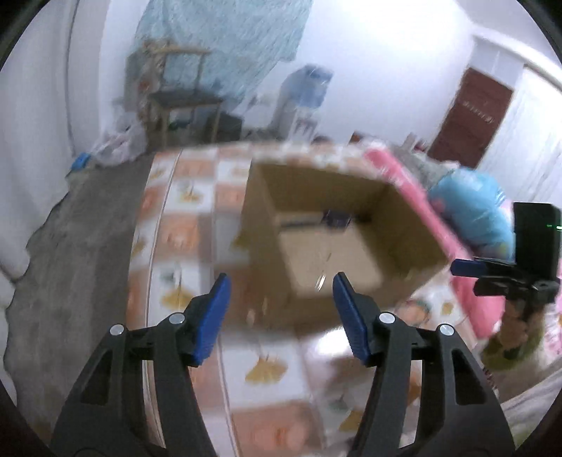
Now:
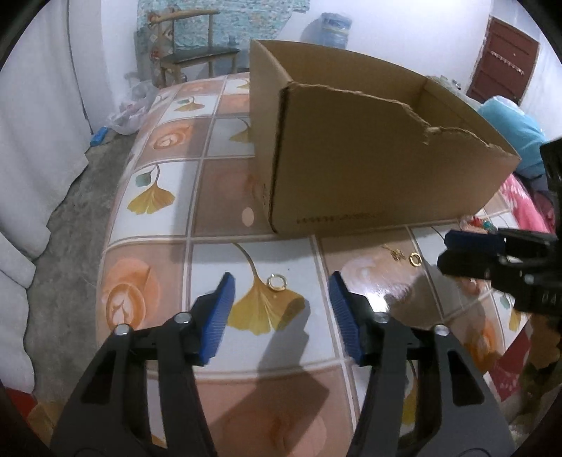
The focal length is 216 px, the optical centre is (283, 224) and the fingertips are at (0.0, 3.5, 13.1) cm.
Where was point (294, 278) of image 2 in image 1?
[281, 356]
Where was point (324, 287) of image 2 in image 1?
[300, 359]
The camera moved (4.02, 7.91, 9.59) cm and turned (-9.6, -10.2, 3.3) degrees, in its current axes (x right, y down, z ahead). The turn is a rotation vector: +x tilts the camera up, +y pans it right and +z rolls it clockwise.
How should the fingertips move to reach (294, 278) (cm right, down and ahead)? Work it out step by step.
Match in image 1: (281, 356)
Lens distortion: too large to triangulate
Estimated depth ≈ 14.6 cm
Right of the camera ≈ 0.8 cm
Down from the camera ≈ 3.8 cm
Offset = (right, down, depth) − fingertips = (0.8, 3.8, 14.6) − (0.0, 3.5, 13.1) = (0.8, 0.3, 1.5) cm
Between the fingers? maybe
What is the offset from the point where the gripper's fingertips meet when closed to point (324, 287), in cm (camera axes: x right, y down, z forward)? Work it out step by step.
Match in image 1: (300, 359)
Lens distortion: too large to triangulate
Estimated depth ≈ 14.4 cm
Right of the camera ≈ 2.9 cm
Down from the camera ≈ 4.4 cm
Offset = (right, down, depth) − fingertips = (2.9, 4.4, 14.4) − (0.0, 3.5, 13.1) = (2.9, 0.9, 1.3) cm
Between the fingers? maybe
